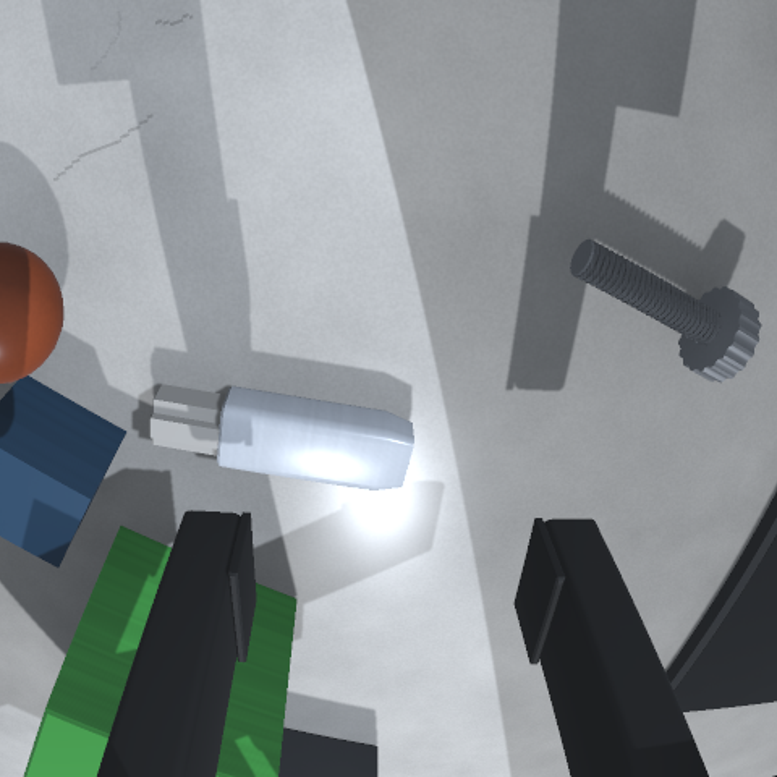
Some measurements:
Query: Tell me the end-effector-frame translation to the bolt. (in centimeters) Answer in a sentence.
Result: Travel 6.4 cm right, 4.1 cm up and 1.7 cm forward.
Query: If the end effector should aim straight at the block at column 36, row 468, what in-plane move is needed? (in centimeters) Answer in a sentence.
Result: You'd go 7.1 cm left and 1.3 cm up.
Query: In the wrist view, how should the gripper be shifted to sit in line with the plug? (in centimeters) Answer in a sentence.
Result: Shift it 2.1 cm left and 1.4 cm up.
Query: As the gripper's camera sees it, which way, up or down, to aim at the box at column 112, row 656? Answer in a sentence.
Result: That's a move down.
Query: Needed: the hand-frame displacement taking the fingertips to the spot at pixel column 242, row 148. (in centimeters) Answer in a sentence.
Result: It needs 2.8 cm left, 7.1 cm up and 3.0 cm forward.
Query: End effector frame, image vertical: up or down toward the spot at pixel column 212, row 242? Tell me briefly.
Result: Direction: up.
